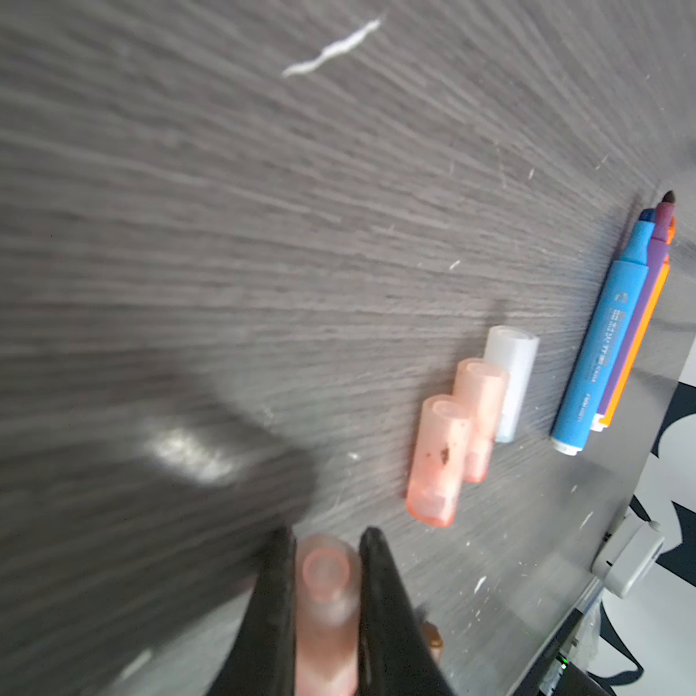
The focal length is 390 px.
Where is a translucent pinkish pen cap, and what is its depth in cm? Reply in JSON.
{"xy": [325, 580], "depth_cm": 7.6}
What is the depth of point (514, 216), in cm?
12.3
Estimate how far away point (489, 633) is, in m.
0.257
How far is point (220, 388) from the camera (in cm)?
7.2
